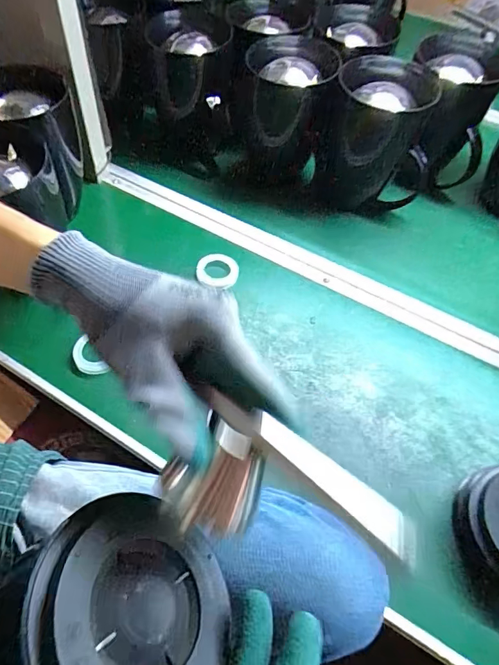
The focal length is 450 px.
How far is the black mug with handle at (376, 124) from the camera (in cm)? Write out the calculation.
Edges: (390, 55), (352, 212)
Physical size ~ 24.6 cm
Size in the image = sqrt((390 - 352)**2 + (212 - 55)**2) = 162 px
Distance from the camera = focal length * physical size / size in the image = 450 * 24.6 / 162 = 68.3 cm
